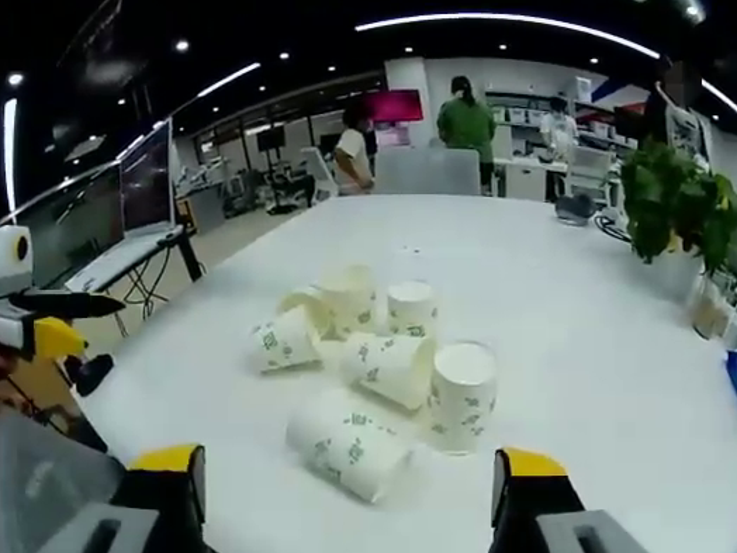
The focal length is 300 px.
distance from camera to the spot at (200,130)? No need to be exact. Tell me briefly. I'd estimate 4814 mm.
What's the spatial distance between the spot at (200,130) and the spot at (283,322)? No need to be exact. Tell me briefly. Approximately 6366 mm.
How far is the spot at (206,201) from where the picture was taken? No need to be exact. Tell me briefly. About 4254 mm.
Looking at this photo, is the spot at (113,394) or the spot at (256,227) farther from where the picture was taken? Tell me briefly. My answer is the spot at (256,227).
